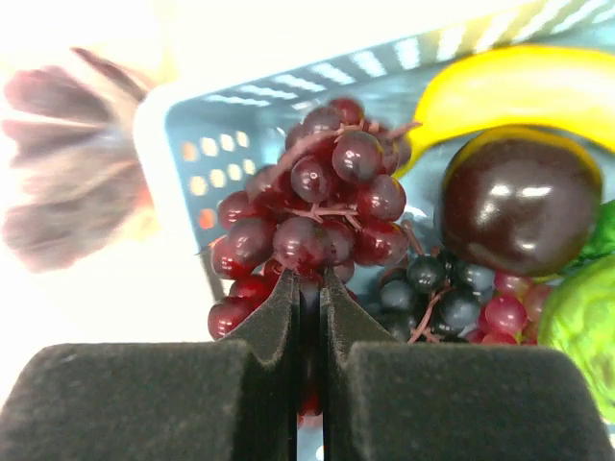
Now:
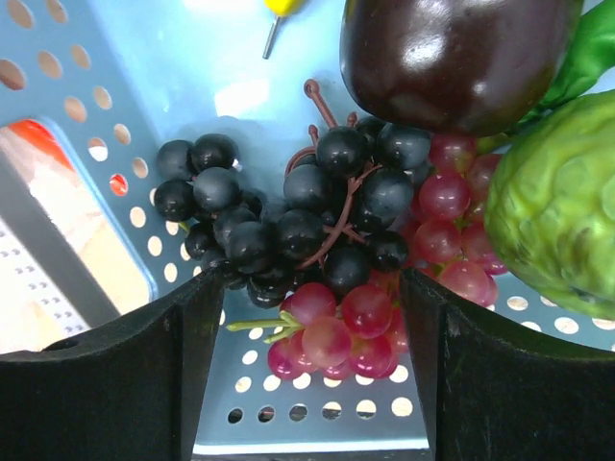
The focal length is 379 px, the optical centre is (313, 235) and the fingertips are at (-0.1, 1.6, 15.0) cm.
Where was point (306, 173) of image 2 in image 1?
[398, 287]
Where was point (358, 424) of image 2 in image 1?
out of view
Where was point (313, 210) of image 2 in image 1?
[402, 314]
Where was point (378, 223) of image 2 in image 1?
[450, 330]
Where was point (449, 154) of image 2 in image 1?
[510, 283]
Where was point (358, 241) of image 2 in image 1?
[434, 342]
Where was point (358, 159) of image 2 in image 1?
[438, 281]
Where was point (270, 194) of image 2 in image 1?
[364, 298]
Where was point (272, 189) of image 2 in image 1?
[366, 294]
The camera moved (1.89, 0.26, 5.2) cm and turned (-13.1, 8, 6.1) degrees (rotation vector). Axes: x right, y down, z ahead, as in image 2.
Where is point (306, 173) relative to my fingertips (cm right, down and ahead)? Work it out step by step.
Same point in image 1: (398, 287)
Lens distortion: small
Without the rotation = (398, 287) rotated by (13.1, -8, -6.1) degrees = (344, 193)
Shift in x = 344 - 306 = 38 px
Pixels from centre = 344 - 313 = 31 px
Depth = (focal length * move right - pixels from centre * move ahead) / shift = (379 * 1.89 - 31 * 5.2) / 38 = (716.31 - 161.2) / 38 = 555.11 / 38 = 14.6 cm
Right of the camera = (x - centre x) * depth / focal length = (306 - 313) * 14.6 / 379 = -0.3 cm
Down from the camera = (y - centre y) * depth / focal length = (173 - 235) * 14.6 / 379 = -2.4 cm
Offset = (right, down, depth) - fingertips = (-0.3, -2.4, 14.6) - (-0.1, 1.6, 15.0) = (-0.2, -4.0, -0.4) cm
Between the fingers? no
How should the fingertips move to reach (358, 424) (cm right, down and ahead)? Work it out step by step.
Same point in image 1: out of view, so can't triangulate
Depth ~ 15.5 cm
Right of the camera = (x - centre x) * depth / focal length = (358 - 313) * 15.5 / 379 = 1.8 cm
Down from the camera = (y - centre y) * depth / focal length = (424 - 235) * 15.5 / 379 = 7.7 cm
Offset = (right, down, depth) - fingertips = (1.8, 7.7, 15.5) - (-0.1, 1.6, 15.0) = (1.9, 6.1, 0.5) cm
Between the fingers? no
